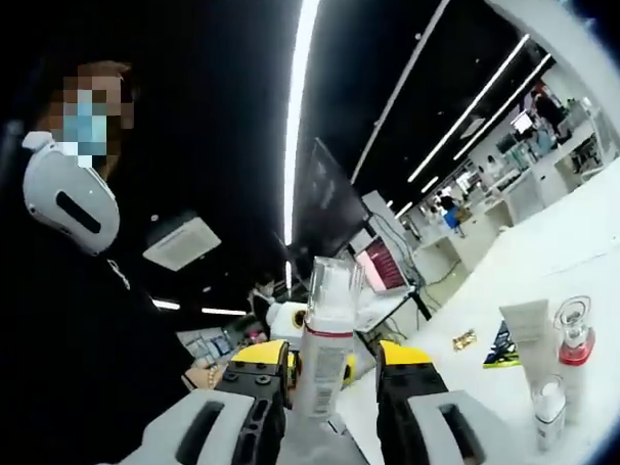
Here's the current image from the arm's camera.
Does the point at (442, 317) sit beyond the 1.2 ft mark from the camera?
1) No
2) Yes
2
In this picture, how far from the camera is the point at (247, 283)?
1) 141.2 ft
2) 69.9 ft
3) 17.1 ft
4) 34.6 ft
3
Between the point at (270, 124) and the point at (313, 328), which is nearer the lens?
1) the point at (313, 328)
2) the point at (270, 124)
1
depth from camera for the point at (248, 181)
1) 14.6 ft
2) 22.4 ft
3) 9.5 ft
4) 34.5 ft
3
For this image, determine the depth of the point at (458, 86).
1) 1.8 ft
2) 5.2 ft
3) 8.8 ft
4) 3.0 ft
3
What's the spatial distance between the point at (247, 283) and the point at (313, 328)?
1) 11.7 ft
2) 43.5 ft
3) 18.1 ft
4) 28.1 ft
3
